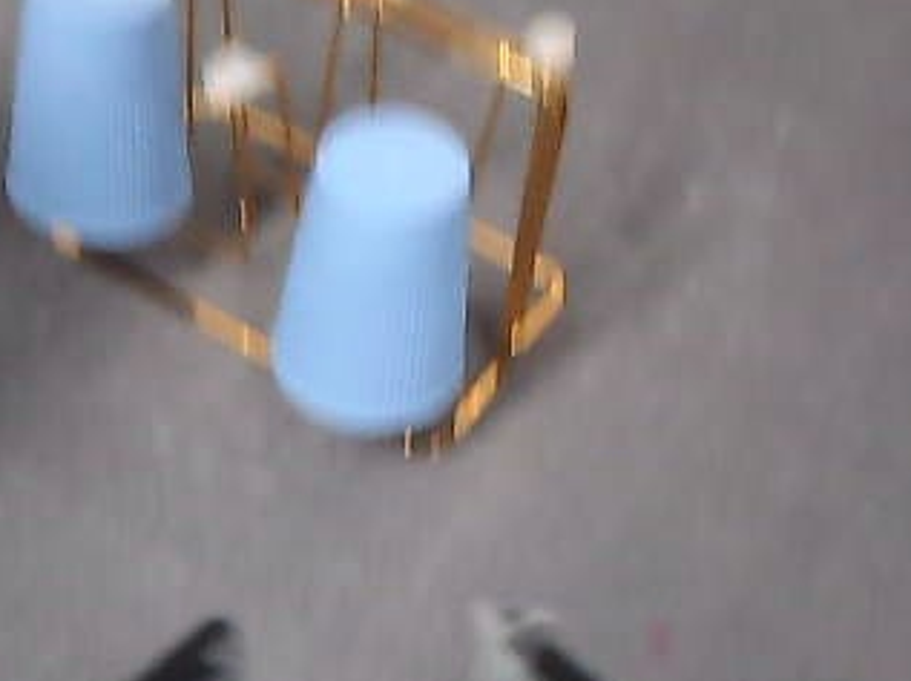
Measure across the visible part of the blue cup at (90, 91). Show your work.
Physical size ≈ 6.6 cm
Opposite edges: (15, 91), (182, 91)
Apparent size = 182 - 15 = 167 px
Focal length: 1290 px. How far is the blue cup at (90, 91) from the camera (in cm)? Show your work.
Distance = focal length · physical size / apparent size = 1290 · 6.6 / 167 = 51.0 cm
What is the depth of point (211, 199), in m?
0.65
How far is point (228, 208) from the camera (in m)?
0.64
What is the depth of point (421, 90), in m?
0.70
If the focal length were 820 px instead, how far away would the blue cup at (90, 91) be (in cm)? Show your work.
Distance = focal length · physical size / apparent size = 820 · 6.6 / 167 = 32.4 cm
